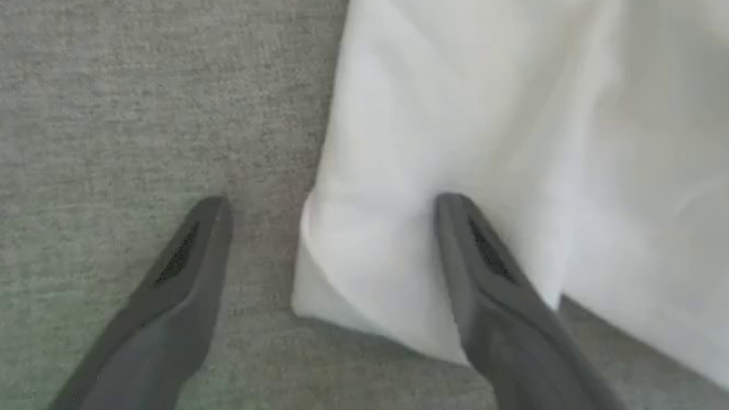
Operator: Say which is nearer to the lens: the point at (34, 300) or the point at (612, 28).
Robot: the point at (34, 300)
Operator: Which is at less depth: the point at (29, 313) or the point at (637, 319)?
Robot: the point at (29, 313)
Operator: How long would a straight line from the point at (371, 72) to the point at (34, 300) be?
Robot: 70 millimetres
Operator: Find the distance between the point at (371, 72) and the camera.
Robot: 100 millimetres
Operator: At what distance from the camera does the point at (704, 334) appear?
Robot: 118 millimetres
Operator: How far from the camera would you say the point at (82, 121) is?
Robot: 87 millimetres
